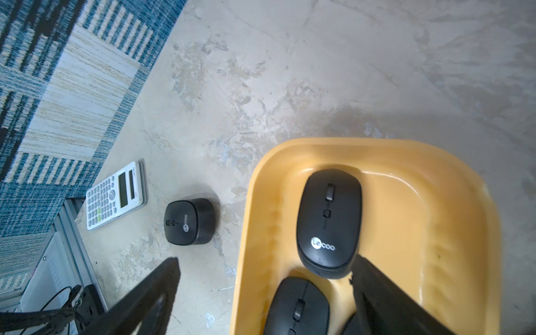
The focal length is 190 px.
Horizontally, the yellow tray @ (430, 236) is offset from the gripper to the right.
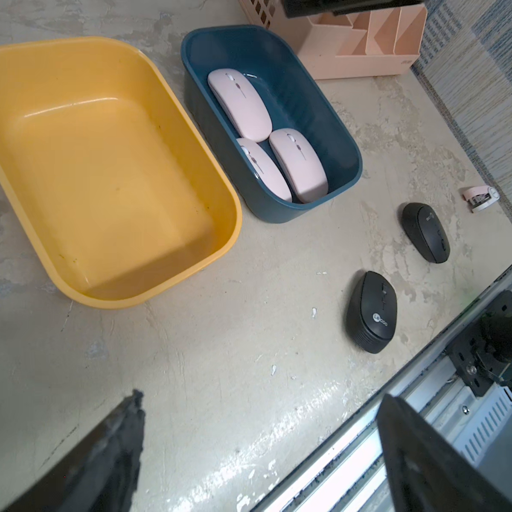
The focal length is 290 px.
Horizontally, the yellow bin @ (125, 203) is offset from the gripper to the left.
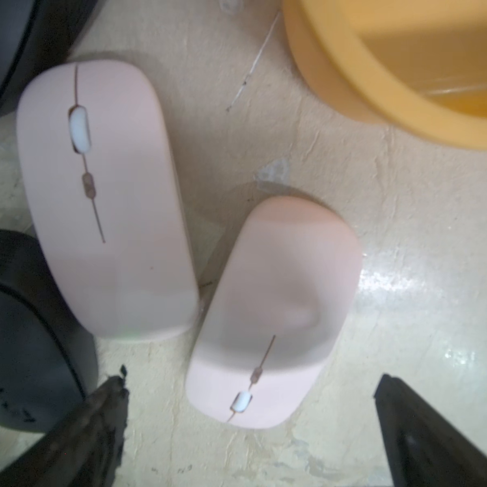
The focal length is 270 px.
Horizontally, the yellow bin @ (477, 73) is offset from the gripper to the right.
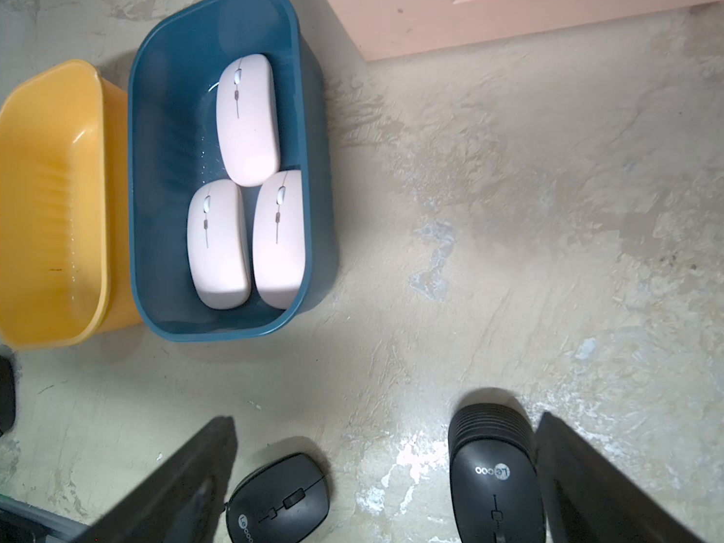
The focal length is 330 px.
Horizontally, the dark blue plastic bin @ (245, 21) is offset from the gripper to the left.
